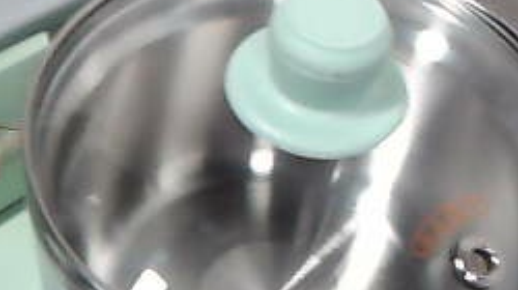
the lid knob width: 43 mm
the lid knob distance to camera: 229 mm
